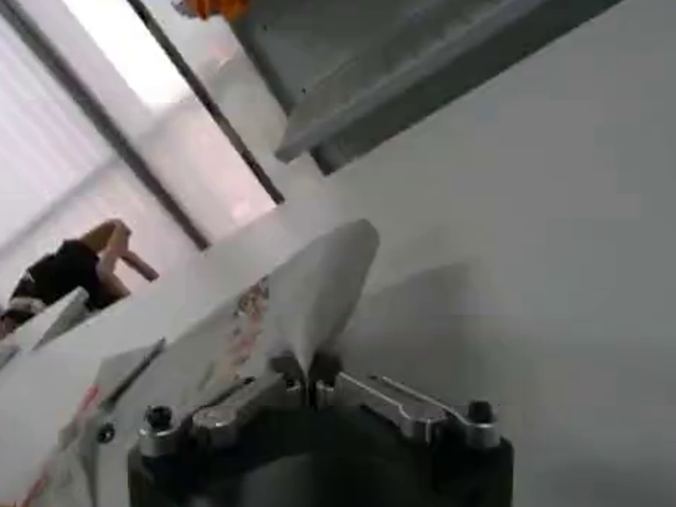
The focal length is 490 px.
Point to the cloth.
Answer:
(309, 300)

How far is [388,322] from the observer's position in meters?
0.29

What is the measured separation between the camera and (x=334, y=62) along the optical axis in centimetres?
135.8

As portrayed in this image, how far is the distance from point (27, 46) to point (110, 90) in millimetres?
322

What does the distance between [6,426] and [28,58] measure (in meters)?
1.60

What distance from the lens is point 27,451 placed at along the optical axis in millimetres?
448

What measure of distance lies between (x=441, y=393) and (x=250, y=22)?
1.31m

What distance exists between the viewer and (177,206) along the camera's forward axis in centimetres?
190.1

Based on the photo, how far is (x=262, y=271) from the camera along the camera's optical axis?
46.0 centimetres

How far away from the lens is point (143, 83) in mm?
1655

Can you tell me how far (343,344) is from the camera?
301mm

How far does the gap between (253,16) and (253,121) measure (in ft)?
1.38

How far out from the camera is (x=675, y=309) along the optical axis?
20.0cm

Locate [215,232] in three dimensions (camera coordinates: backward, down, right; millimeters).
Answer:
(-1958, -84, -504)

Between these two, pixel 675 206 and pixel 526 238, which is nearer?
pixel 675 206

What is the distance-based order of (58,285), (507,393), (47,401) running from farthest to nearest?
(58,285)
(47,401)
(507,393)

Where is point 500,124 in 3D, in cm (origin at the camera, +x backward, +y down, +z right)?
(-41.5, -10.6, 13.2)

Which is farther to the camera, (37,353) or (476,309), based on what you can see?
(37,353)
